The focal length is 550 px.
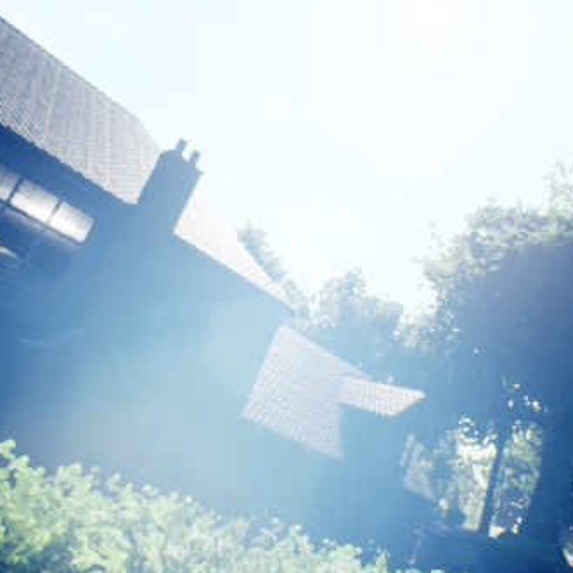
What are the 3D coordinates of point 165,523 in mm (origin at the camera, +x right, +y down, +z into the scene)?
(-1133, 2230, 5279)

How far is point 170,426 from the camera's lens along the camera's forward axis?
14.7m

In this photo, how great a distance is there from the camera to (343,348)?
226ft

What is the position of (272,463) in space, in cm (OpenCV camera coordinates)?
(-40, 535, 1692)

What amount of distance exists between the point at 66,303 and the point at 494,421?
43437 millimetres

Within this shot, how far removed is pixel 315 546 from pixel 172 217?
11.7 m

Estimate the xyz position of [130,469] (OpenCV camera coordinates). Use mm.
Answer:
(-3977, 4702, 14367)

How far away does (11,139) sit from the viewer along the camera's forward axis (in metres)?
11.7

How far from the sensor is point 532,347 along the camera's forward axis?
44.4m

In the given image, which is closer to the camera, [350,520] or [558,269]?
[350,520]

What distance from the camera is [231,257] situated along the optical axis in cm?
1613

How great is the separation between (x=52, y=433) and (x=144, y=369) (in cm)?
269

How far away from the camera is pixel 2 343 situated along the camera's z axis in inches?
477

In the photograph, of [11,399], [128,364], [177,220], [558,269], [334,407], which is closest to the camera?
[11,399]

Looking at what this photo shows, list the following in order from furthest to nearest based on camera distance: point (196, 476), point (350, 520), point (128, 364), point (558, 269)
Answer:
point (558, 269) → point (350, 520) → point (196, 476) → point (128, 364)

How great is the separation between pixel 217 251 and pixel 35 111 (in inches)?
225

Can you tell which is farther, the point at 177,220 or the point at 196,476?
the point at 196,476

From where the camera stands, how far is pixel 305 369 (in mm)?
21652

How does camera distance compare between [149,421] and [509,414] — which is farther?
[509,414]

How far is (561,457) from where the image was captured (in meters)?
45.5

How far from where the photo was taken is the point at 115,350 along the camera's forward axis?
13.0 meters

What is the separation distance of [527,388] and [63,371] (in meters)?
41.0

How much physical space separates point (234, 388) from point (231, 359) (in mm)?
865
